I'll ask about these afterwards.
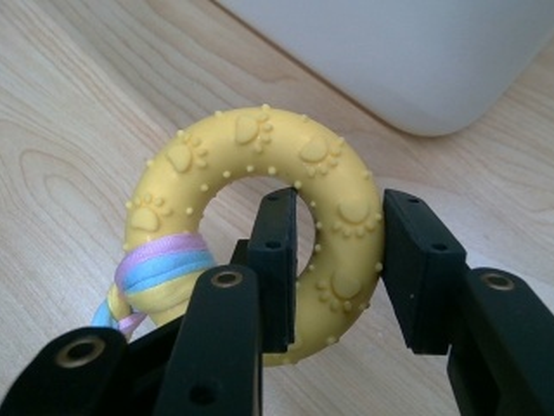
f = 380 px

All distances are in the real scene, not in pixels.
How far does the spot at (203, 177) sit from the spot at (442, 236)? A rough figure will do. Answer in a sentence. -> I'd say 6 cm.
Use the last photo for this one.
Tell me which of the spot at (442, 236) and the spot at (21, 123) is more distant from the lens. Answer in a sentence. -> The spot at (21, 123) is further away.
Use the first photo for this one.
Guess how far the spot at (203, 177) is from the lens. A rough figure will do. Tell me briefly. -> Approximately 10 cm.
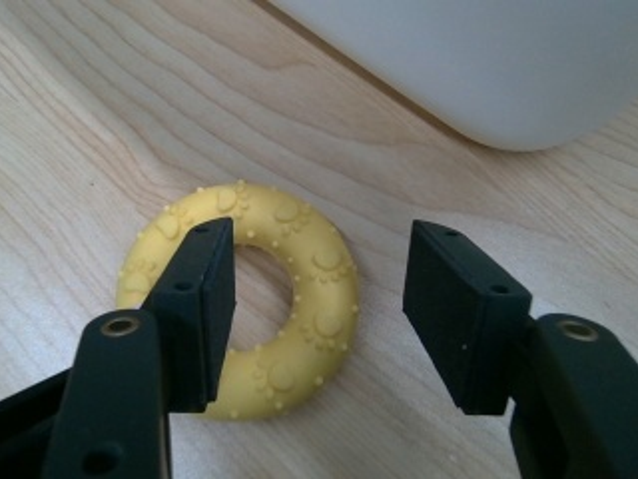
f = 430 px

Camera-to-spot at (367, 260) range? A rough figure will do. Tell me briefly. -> 14 cm.
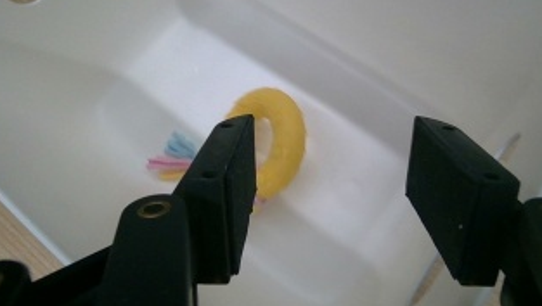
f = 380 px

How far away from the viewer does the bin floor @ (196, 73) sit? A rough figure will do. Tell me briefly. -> Close to 29 cm.
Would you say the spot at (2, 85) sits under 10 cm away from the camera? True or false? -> False.
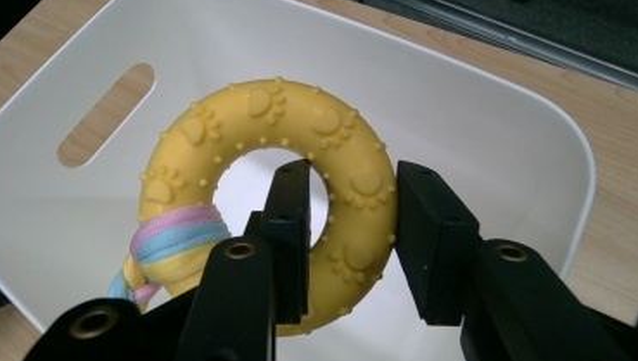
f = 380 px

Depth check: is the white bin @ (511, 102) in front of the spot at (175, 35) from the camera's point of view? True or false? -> True.
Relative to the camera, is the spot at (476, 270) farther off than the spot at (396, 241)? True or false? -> False.
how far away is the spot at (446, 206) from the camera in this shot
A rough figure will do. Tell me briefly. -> Depth: 8 cm.
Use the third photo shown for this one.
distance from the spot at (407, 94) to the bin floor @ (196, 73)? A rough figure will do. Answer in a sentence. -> The distance is about 16 cm.
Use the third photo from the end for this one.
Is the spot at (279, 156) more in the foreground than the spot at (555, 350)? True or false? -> False.
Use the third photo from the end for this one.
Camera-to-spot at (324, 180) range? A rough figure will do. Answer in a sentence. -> It's 15 cm away.
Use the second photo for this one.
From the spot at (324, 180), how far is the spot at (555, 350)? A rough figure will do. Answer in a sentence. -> The distance is about 10 cm.
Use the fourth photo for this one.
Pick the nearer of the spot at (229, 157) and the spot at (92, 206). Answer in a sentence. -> The spot at (229, 157) is closest.
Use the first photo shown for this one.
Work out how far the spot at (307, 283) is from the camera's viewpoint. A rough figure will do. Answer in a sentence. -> It's about 10 cm away.
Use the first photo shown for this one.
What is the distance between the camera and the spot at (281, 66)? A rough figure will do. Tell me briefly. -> Looks like 22 cm.
